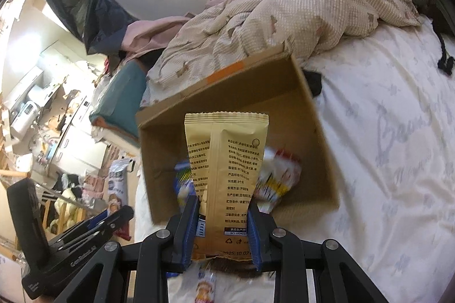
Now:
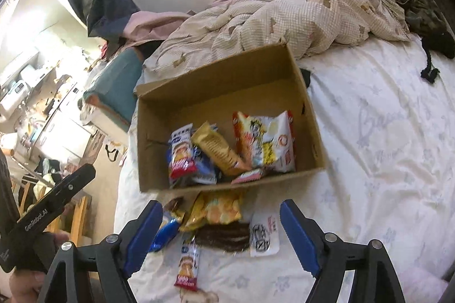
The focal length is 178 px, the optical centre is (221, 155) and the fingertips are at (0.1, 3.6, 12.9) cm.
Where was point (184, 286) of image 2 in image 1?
out of view
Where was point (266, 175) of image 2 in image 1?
[277, 204]
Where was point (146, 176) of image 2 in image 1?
[157, 206]
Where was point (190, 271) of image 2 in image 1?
[207, 295]
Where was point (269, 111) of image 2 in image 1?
[281, 129]
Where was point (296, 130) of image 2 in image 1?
[308, 151]
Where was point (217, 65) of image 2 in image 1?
[219, 80]
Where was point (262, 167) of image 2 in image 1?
[272, 201]
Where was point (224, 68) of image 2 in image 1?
[227, 83]
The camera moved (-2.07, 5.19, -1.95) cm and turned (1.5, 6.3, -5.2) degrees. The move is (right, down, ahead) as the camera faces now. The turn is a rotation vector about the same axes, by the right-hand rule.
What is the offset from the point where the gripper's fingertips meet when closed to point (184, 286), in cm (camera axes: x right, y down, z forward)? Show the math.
Same point in image 1: out of view, so can't triangulate
Depth by eye ≈ 22.5 cm
Right of the camera ≈ -5.9 cm
Down from the camera ≈ 21.3 cm
From the fingertips = (right, down, depth) - fingertips = (-5.9, 21.3, 22.5) - (0.1, 3.6, 12.9) = (-6.0, 17.7, 9.6) cm
Between the fingers? no
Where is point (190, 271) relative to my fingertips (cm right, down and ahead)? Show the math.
Same point in image 1: (207, 295)
Lens distortion: too large to triangulate
Depth by eye ≈ 23.7 cm
Right of the camera ≈ -4.8 cm
Down from the camera ≈ 18.7 cm
From the fingertips = (right, down, depth) - fingertips = (-4.8, 18.7, 23.7) - (0.1, 3.6, 12.9) = (-4.9, 15.1, 10.8) cm
Between the fingers? no
